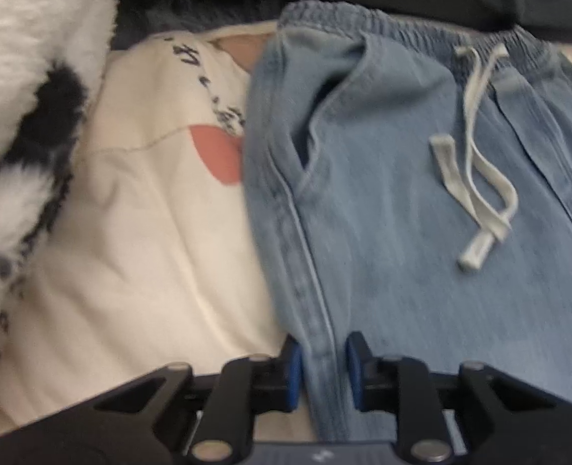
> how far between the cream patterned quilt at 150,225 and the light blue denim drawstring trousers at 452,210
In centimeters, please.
17.7
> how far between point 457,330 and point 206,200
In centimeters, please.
15.3
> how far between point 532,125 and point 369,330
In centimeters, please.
25.1
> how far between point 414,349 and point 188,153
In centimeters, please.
15.7
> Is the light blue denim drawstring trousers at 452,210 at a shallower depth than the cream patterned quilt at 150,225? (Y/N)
N
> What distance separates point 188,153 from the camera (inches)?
7.5
